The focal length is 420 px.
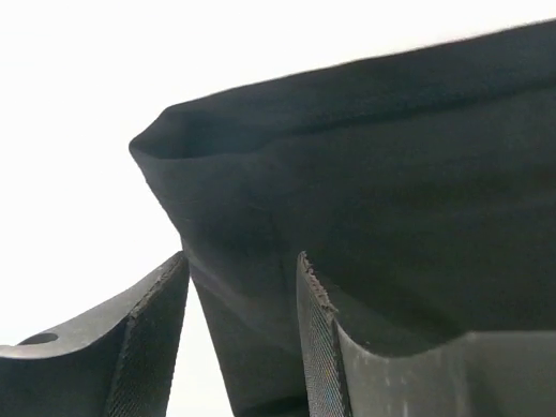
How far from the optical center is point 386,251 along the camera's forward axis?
0.178 metres

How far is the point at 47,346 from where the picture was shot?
6.5cm

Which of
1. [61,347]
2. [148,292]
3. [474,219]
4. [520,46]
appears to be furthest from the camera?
[474,219]

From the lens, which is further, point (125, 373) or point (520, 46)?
point (520, 46)

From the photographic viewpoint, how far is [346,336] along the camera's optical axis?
76mm

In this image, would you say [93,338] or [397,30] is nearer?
[93,338]

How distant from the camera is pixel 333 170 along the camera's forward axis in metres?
0.162

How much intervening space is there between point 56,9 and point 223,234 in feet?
0.346

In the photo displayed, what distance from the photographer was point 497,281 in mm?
186

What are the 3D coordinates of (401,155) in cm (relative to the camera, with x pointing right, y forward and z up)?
(4.6, 15.9, 2.0)

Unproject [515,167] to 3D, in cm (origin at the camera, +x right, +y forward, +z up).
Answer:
(8.8, 15.9, 1.5)

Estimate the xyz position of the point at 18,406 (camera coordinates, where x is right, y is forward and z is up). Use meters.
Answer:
(-0.030, 0.047, -0.023)

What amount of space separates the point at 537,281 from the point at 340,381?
15.6 centimetres

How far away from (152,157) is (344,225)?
8.1 cm

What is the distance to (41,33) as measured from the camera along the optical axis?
0.155 m

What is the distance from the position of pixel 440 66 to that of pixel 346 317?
9.9 centimetres

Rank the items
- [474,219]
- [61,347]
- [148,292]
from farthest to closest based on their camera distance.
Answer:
[474,219] → [148,292] → [61,347]

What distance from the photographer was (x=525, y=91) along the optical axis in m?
0.146

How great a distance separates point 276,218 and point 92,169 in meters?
0.085

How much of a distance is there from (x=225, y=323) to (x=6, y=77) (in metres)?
0.147

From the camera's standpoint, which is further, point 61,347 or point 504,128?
point 504,128

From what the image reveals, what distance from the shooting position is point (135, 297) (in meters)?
0.098

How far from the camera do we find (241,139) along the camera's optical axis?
15.8 cm
